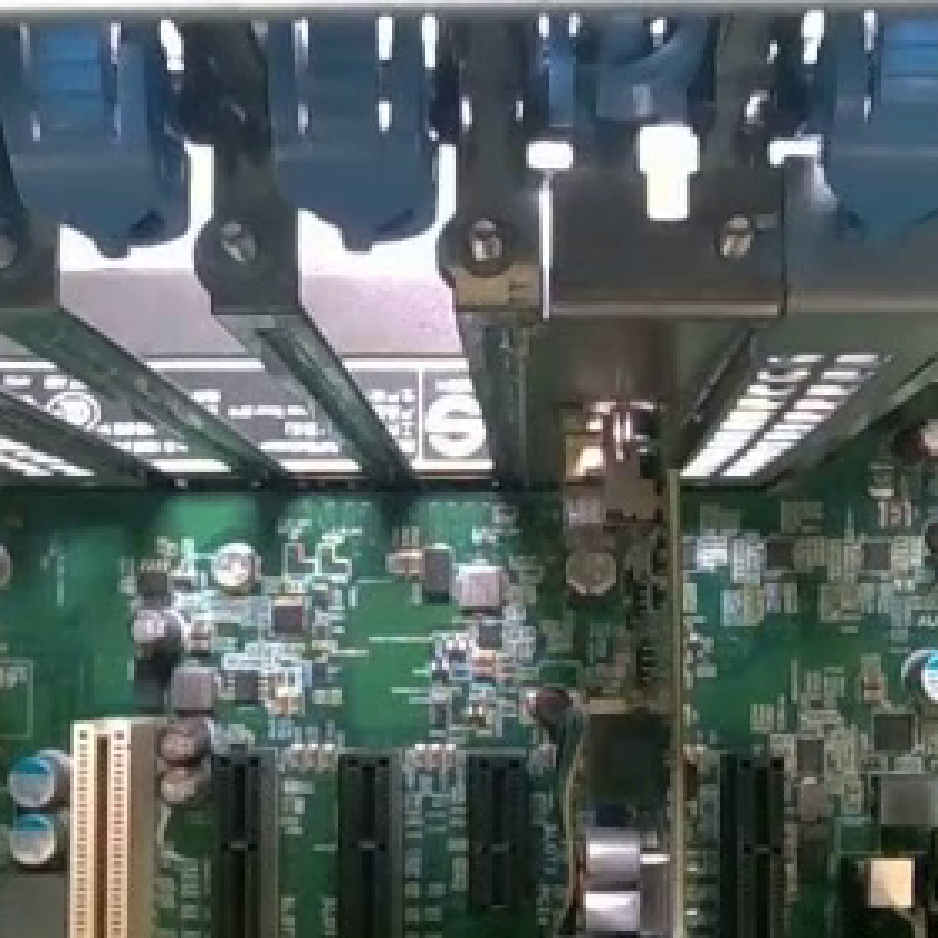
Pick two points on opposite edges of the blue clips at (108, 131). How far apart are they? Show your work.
Actual size ≈ 1.2 cm
Opposite edges: (10, 151), (167, 120)
Size in the image = √((167 - 10)² + (151 - 120)²) = 160 px
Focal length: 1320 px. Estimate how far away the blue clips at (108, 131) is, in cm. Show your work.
Depth = focal length × actual size / size in the image = 1320 × 1.2 / 160 = 9.9 cm
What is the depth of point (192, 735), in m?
0.212
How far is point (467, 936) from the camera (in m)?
0.214
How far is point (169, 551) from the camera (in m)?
0.218
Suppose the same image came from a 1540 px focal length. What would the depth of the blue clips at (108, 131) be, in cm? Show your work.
Depth = focal length × actual size / size in the image = 1540 × 1.2 / 160 = 11.6 cm
